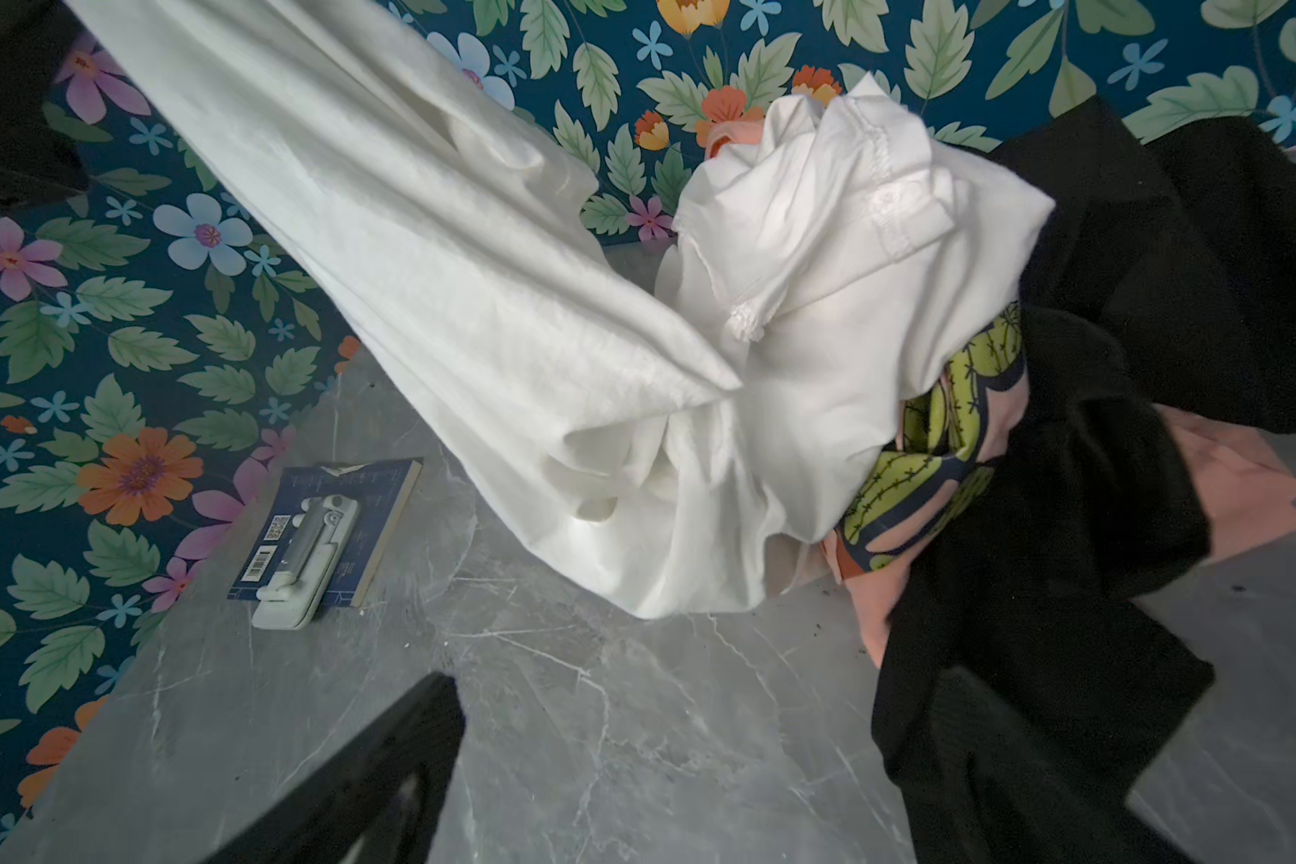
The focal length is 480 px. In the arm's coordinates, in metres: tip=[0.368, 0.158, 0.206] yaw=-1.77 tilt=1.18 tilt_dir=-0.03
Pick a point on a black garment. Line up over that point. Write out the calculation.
Black garment: at (1198, 238)
Spot straight below the gripper: (840, 771)
Offset right in the image ≈ 0.203 m
Offset up in the image ≈ 0.168 m
Image right, in the arm's axes = (cos(yaw), sin(yaw)) = (cos(-1.77), sin(-1.77)) = (-0.198, -0.980)
Image up, in the arm's axes = (-sin(yaw), cos(yaw)) = (0.980, -0.198)
Move = offset right * image right + offset up * image up = 0.203 * (-0.198, -0.980) + 0.168 * (0.980, -0.198) = (0.124, -0.232) m
Goal = tip + move = (0.368, 0.158) + (0.124, -0.232) = (0.492, -0.074) m
Distance to move = sqrt(0.124^2 + (-0.232)^2) = 0.263 m
Lined up before the move (within 0.02 m)? 0.263 >= 0.02, so no
